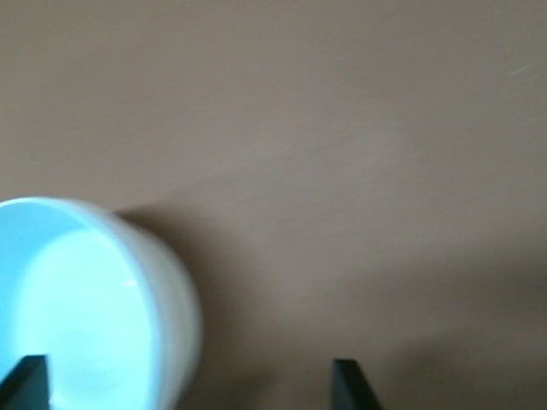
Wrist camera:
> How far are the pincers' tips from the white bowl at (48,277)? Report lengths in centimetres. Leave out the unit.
11.6
